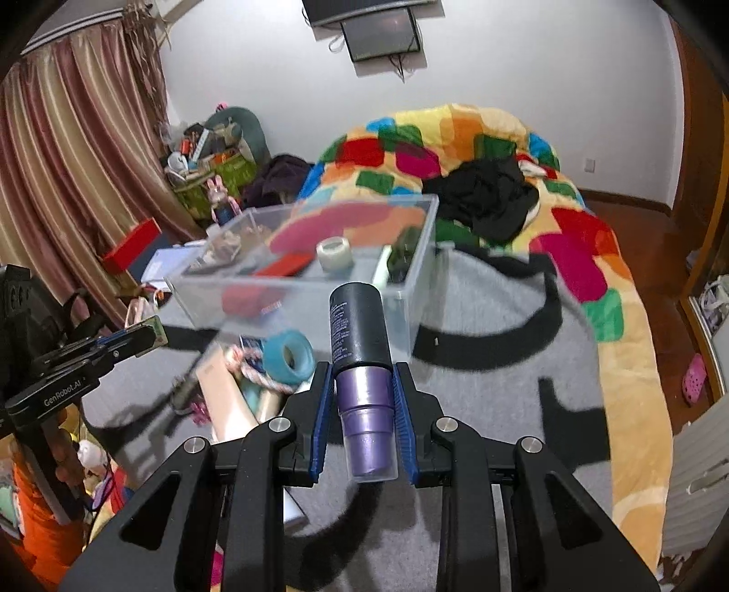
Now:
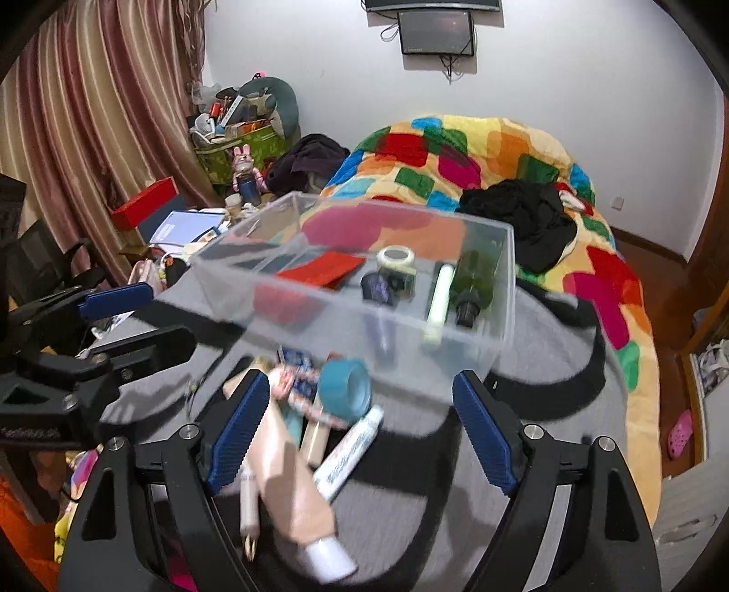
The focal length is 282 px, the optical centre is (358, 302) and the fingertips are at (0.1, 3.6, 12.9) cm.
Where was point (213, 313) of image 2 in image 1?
[193, 324]
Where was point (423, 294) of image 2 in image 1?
[368, 275]
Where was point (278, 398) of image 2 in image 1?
[233, 372]
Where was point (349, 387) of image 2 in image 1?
[288, 354]
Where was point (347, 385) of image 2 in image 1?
[285, 352]
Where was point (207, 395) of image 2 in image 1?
[188, 387]
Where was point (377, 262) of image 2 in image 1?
[319, 256]
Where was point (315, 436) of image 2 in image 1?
[268, 403]
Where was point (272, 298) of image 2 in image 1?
[236, 296]
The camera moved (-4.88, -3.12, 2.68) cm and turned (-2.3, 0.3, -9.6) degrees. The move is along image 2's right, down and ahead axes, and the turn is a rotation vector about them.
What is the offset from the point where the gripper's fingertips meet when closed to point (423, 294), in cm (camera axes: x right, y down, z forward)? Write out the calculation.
In image 1: (368, 275)
Lens distortion: small
With the camera's turn undone = (368, 275) rotated by (2.3, -0.3, 9.6) degrees = (372, 266)
Disparity in x = 372 − 423 = -51 px
Pixels from centre = 372 − 358 = 14 px
Depth = (focal length × move right − pixels from centre × move ahead) ÷ disparity = (282 × (-4.88) − 14 × 2.68) ÷ (-51) = (-1376.16 − 37.52) ÷ (-51) = -1413.68 ÷ (-51) = 27.7 cm
Right of the camera ≈ 6.6 cm
Down from the camera ≈ -0.7 cm
From the fingertips = (right, down, depth) − fingertips = (6.6, -0.7, 27.7) − (0.1, 3.6, 12.9) = (6.5, -4.3, 14.8) cm
Is that point where the fingertips would close? no
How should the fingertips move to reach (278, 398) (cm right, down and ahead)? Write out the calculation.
In image 1: (233, 372)
Lens distortion: small
With the camera's turn undone = (233, 372) rotated by (2.3, -0.3, 9.6) degrees = (223, 339)
Disparity in y = 339 − 398 = -59 px
Pixels from centre = 339 − 302 = 37 px
Depth = (focal length × move down − pixels from centre × move ahead) ÷ disparity = (282 × (-3.12) − 37 × 2.68) ÷ (-59) = (-879.84 − 99.16) ÷ (-59) = -979 ÷ (-59) = 16.6 cm
Right of the camera ≈ -5.1 cm
Down from the camera ≈ 6.1 cm
From the fingertips = (right, down, depth) − fingertips = (-5.1, 6.1, 16.6) − (0.1, 3.6, 12.9) = (-5.2, 2.5, 3.7) cm
Is that point where the fingertips would close? no
